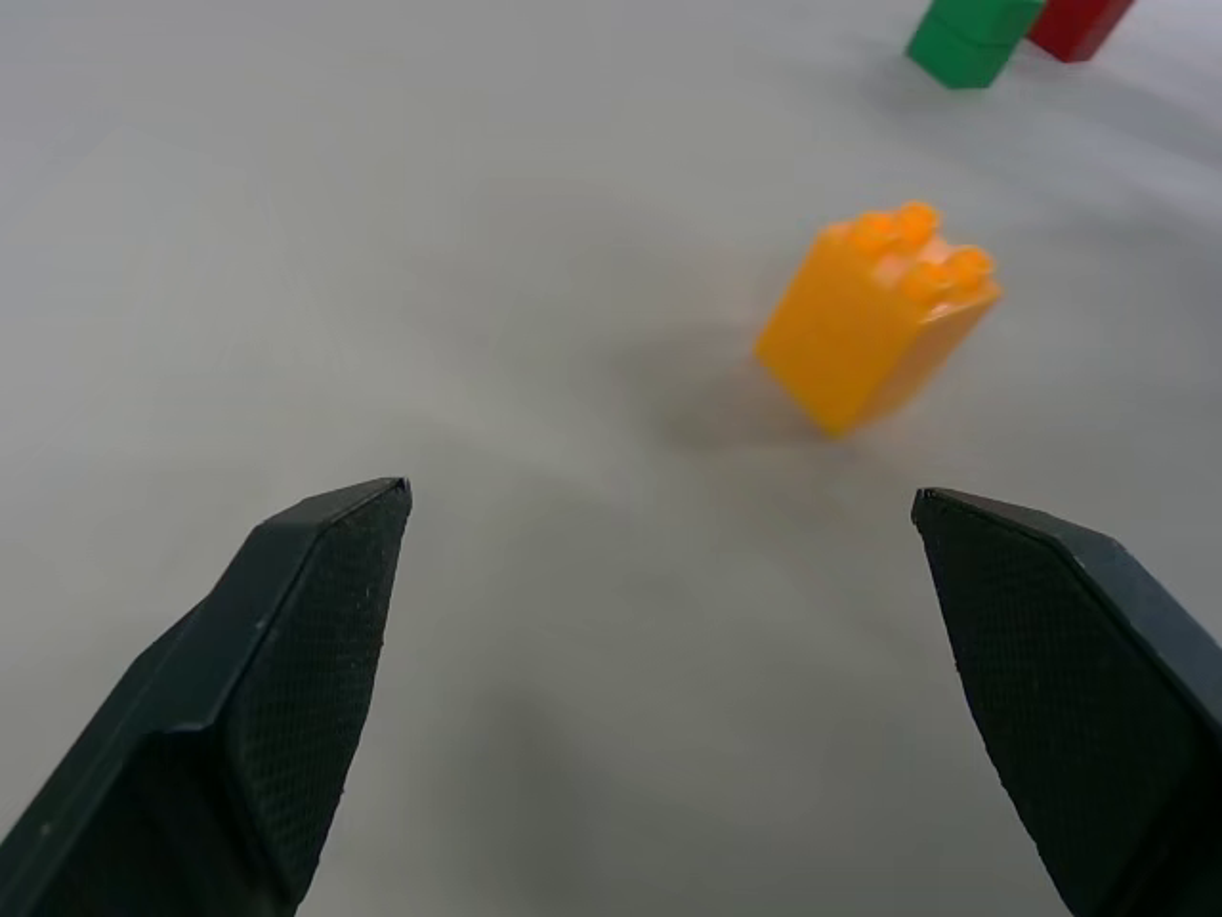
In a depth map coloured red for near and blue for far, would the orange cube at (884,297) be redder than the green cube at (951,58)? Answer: yes
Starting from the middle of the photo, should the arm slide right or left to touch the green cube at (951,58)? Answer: right
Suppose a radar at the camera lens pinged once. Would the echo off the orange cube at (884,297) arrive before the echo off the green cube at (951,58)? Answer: yes
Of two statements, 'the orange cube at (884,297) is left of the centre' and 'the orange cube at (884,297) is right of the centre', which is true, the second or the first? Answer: the second
